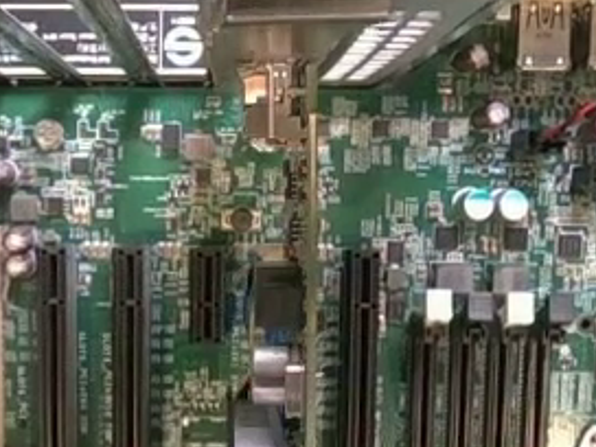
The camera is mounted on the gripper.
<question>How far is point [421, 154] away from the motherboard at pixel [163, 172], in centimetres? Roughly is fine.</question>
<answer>about 7 cm</answer>
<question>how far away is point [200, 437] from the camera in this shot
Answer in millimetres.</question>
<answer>about 234 mm</answer>
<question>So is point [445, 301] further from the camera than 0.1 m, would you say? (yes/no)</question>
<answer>yes</answer>
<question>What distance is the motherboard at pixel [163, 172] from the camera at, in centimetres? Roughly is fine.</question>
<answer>about 23 cm</answer>
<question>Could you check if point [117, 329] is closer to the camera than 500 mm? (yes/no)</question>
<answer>yes</answer>
